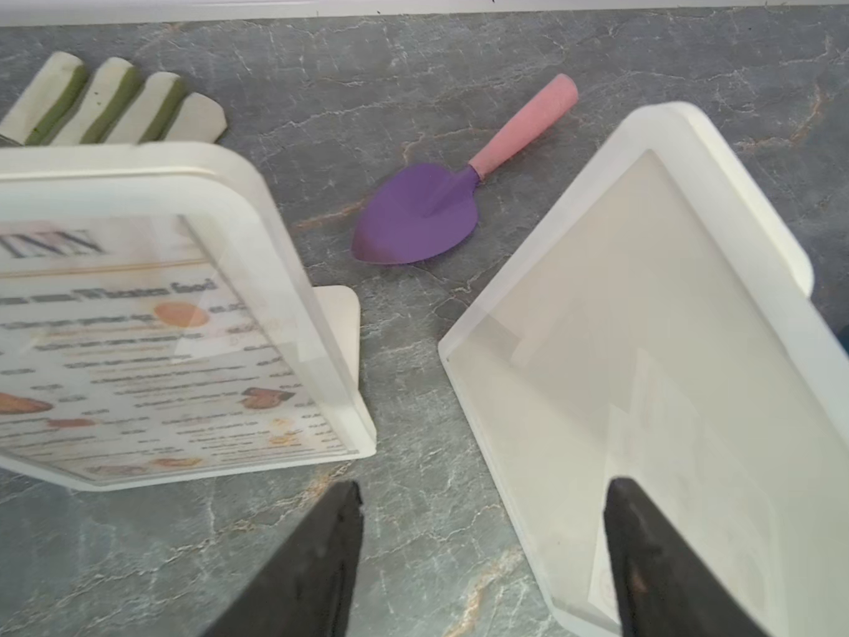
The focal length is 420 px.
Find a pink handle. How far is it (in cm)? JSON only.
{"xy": [553, 100], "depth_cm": 33.6}
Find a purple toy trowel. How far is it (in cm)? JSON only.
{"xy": [416, 219], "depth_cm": 32.0}
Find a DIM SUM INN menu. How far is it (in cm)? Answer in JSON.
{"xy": [71, 344], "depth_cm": 13.1}
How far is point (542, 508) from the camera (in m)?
0.224
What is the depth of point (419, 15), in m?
0.398
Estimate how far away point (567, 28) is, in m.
0.411
